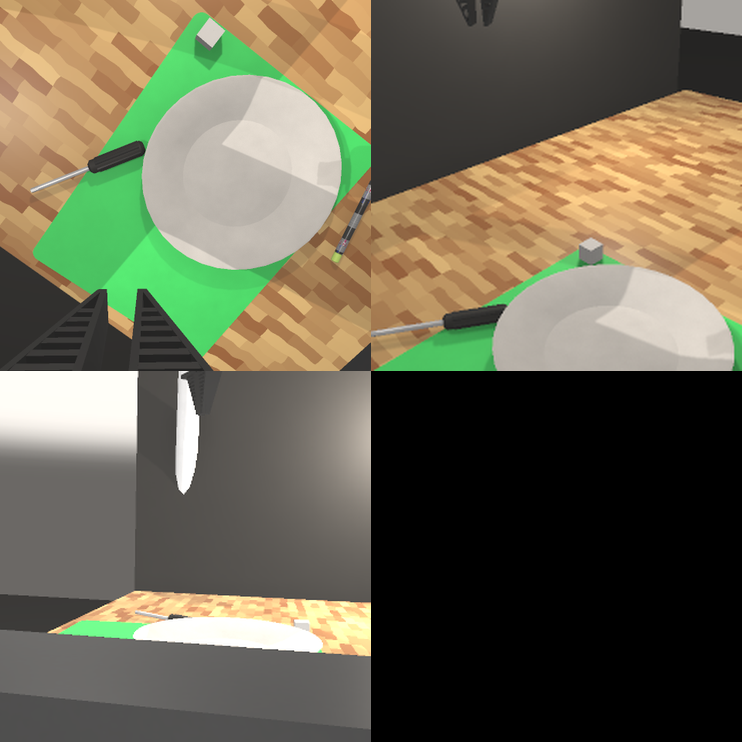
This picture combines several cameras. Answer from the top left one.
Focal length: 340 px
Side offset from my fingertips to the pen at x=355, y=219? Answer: My estimate is 25.8 cm to the right.
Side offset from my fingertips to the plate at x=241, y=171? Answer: My estimate is 11.6 cm to the right.
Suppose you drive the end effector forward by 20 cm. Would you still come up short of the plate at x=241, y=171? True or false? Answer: true
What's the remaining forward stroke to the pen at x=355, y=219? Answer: Still 29.6 cm.
